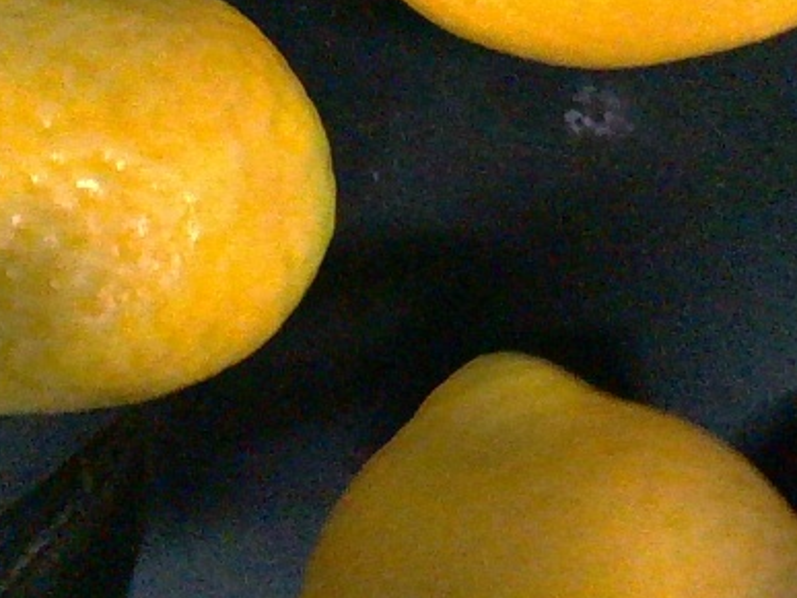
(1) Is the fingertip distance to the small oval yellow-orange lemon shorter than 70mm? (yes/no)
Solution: Yes
